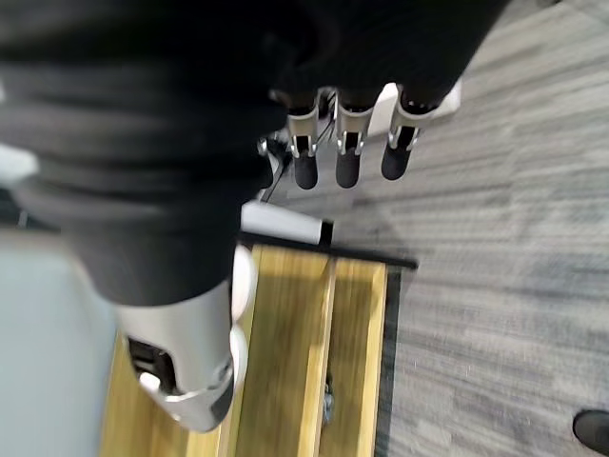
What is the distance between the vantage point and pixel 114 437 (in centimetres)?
44.6

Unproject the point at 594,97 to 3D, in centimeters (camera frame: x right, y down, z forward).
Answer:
(50.5, -24.4, 48.9)

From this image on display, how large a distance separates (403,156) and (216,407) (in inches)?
5.76

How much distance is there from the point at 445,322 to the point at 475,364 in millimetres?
88

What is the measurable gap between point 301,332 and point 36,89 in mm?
502

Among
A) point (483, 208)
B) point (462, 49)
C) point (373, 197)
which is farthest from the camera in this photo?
point (373, 197)

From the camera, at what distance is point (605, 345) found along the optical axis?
450 mm

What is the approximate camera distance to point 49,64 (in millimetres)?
38

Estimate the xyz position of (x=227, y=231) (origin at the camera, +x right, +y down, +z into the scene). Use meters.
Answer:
(-0.013, -0.002, 0.063)

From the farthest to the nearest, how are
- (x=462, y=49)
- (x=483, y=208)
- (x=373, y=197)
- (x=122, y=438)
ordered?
(x=373, y=197), (x=483, y=208), (x=122, y=438), (x=462, y=49)

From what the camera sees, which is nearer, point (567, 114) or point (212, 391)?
point (212, 391)

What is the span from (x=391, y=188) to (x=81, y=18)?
750 millimetres

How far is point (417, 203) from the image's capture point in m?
0.680

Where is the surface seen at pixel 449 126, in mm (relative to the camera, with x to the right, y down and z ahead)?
(342, -253, 649)

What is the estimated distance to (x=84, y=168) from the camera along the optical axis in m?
0.047

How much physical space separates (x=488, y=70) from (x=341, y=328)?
0.612m

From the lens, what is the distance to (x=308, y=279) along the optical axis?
511 millimetres

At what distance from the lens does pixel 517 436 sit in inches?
20.25

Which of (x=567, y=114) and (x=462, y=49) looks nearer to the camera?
(x=462, y=49)

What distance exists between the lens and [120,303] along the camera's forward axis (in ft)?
0.199

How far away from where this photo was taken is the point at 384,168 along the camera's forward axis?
18.1cm

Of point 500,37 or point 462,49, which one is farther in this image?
point 500,37

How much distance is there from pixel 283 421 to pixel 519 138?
2.187ft
